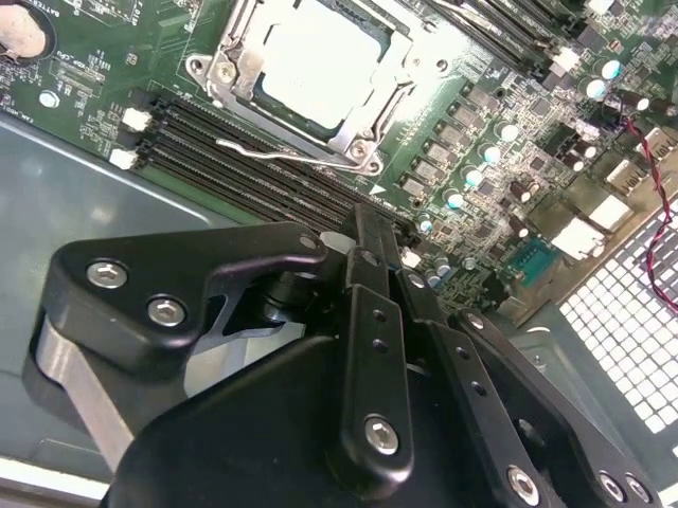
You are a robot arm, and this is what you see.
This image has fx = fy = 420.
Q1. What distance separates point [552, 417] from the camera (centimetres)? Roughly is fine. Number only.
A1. 9

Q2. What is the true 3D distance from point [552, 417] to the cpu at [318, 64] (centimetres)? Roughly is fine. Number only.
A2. 16

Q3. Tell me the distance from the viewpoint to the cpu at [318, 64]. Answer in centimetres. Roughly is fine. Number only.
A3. 18

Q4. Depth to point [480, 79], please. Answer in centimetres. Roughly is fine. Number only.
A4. 20

